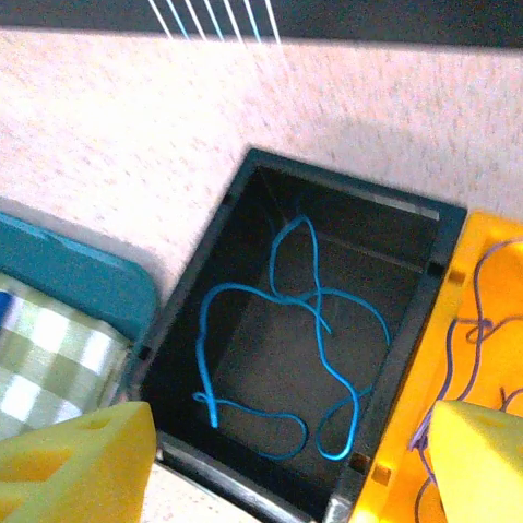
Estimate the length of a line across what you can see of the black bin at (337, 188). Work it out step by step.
Real size ~ 17.3 cm
Edge pixels: (219, 492), (346, 175)
Apparent size = sqrt((346 - 219)**2 + (492 - 175)**2) = 341 px
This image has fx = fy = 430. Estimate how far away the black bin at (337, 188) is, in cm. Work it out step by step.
Distance = focal length * real size / apparent size = 430 * 17.3 / 341 = 21.8 cm
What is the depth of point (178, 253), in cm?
31.5
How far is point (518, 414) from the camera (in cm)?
22.9
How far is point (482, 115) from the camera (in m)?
0.30
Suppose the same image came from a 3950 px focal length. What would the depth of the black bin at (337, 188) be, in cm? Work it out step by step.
Distance = focal length * real size / apparent size = 3950 * 17.3 / 341 = 200.4 cm
